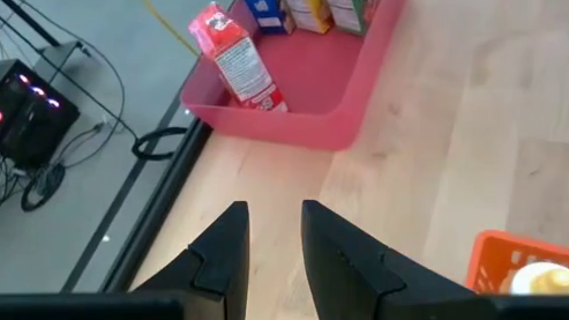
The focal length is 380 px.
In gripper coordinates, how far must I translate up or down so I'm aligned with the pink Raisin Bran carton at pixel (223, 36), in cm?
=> The TCP, moving up or down in the gripper frame to center on the pink Raisin Bran carton at pixel (223, 36), needs to go 3.6 centimeters up.
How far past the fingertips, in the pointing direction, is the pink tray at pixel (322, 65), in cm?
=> I'd say 33.7 centimeters.
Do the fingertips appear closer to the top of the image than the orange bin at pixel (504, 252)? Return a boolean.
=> True.
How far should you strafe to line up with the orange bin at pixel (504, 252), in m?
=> Roughly 0.142 meters to the right for the orange bin at pixel (504, 252).
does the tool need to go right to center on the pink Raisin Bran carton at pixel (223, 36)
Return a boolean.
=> False
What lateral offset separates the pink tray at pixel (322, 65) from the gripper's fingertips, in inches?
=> That's 3.4 inches to the right.
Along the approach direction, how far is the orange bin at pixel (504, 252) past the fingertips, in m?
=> 0.082 meters.
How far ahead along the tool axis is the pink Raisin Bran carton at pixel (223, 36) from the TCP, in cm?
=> Roughly 24.4 centimeters.
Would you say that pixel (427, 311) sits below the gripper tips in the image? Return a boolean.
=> True.
